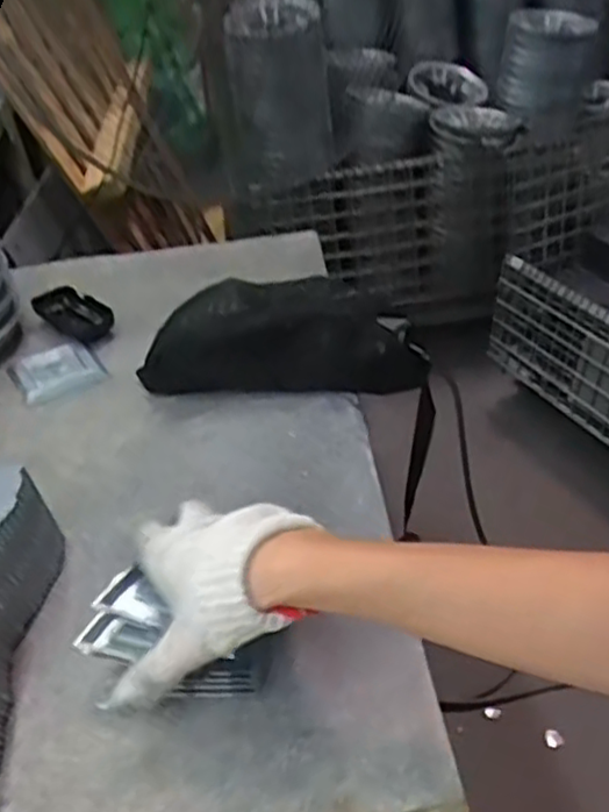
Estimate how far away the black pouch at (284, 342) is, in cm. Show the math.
Edges: (137, 372), (429, 372)
Real span ≈ 30.2 cm
Span in pixels = 429 - 137 = 292 px
Focal length ≈ 780 px
Depth = focal length × real span / span in pixels = 780 × 30.2 / 292 = 80.7 cm
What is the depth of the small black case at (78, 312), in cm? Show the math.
Edges: (33, 298), (110, 331)
Real span ≈ 10.1 cm
Span in pixels = √((110 - 33)² + (331 - 298)²) = 84 px
Depth = focal length × real span / span in pixels = 780 × 10.1 / 84 = 93.8 cm
